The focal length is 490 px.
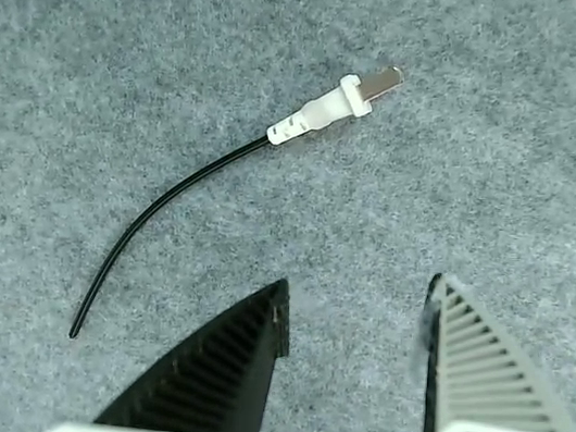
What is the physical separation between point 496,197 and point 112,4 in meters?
0.162

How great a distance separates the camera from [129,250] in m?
0.208

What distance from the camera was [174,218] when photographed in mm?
203

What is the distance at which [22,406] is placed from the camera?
0.230 meters

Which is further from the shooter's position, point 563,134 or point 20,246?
point 20,246

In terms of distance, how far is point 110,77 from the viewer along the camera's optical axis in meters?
0.197

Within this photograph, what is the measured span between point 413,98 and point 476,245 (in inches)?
2.37

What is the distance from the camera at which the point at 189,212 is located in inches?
7.92

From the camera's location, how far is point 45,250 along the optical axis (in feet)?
0.704

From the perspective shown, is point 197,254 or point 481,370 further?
point 197,254

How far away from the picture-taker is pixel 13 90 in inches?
8.07

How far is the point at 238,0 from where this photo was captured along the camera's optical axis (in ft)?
0.604

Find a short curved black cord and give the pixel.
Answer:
[184, 186]

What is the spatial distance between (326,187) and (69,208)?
108 millimetres

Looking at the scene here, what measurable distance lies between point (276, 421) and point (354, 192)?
4.10 inches

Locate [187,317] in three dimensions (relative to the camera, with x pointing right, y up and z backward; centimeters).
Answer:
(-4.2, -4.3, -20.9)

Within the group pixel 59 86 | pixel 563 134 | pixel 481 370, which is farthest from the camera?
pixel 59 86

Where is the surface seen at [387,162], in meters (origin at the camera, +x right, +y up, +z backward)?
(0.038, 0.020, -0.184)
